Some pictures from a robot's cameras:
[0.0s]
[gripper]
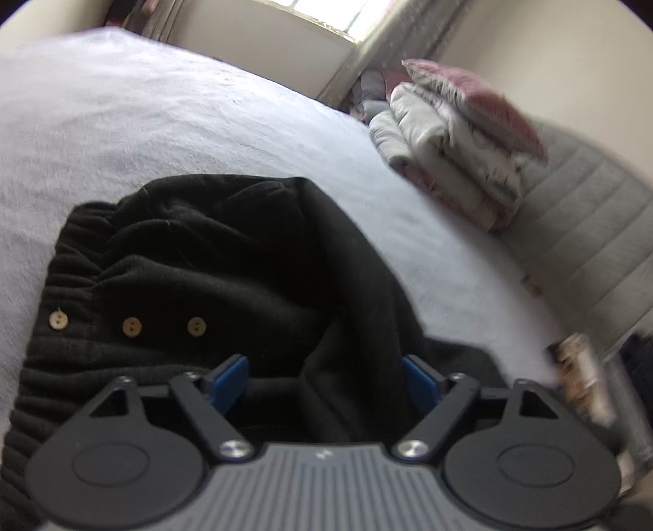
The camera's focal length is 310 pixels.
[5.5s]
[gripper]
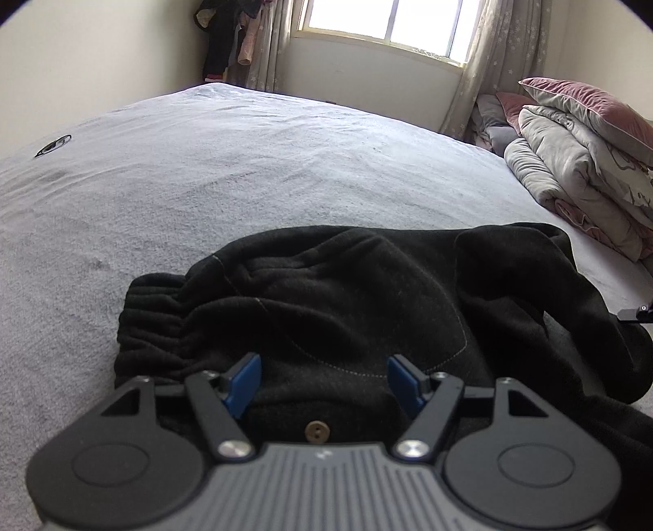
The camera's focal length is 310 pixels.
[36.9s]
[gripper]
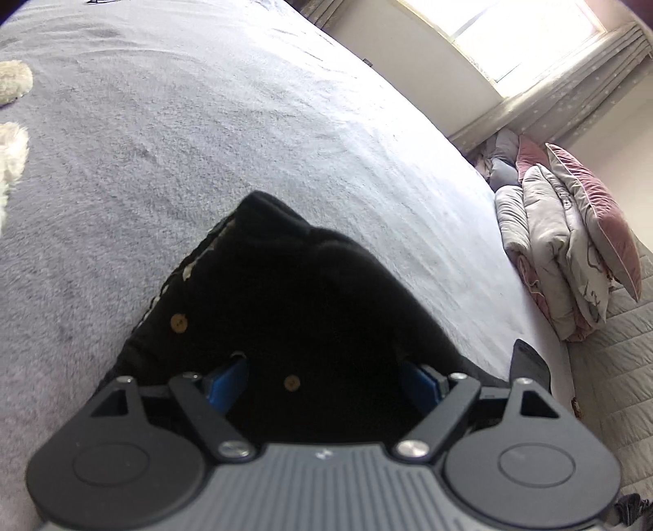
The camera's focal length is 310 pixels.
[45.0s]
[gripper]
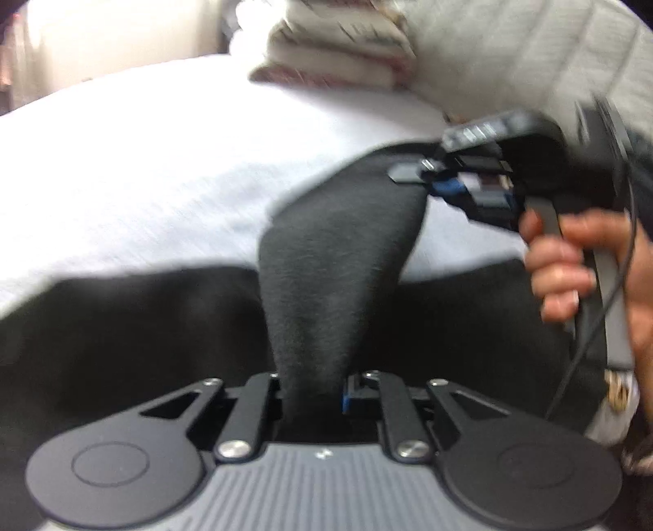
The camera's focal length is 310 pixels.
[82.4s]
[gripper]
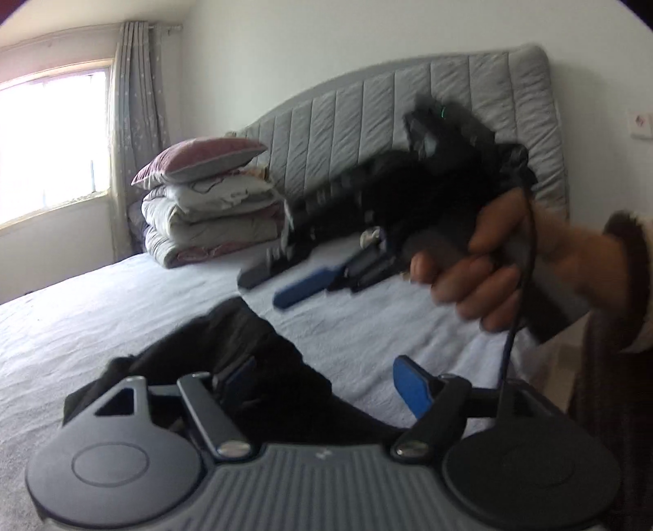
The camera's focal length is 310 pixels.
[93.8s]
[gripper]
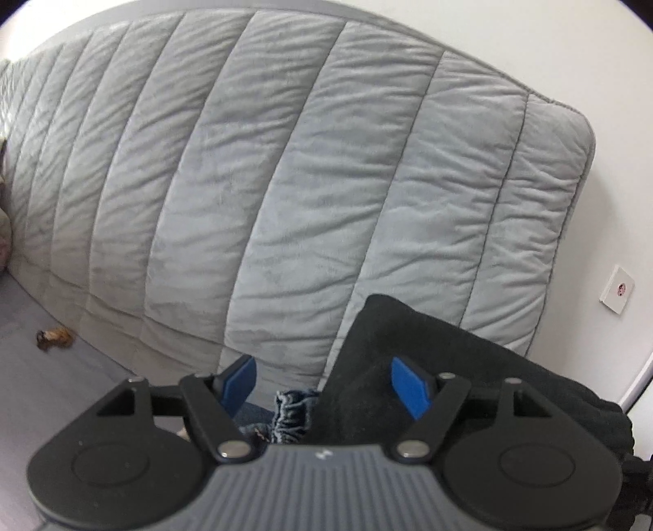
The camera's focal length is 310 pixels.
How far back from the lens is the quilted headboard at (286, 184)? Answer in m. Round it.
0.35 meters
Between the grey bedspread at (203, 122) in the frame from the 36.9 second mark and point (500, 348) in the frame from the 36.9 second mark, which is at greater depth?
point (500, 348) in the frame from the 36.9 second mark
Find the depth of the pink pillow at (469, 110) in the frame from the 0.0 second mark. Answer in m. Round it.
0.71 meters
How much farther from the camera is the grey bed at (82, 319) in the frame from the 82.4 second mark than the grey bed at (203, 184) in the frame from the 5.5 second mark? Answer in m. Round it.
0.21 meters
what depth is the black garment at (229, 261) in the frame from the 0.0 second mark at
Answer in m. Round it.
0.19 meters
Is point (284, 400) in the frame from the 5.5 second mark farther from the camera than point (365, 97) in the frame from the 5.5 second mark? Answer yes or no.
no
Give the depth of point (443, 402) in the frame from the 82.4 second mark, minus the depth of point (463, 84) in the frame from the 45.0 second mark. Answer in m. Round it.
-0.62 meters
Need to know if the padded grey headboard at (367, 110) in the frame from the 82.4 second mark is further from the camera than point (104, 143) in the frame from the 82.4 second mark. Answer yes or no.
no
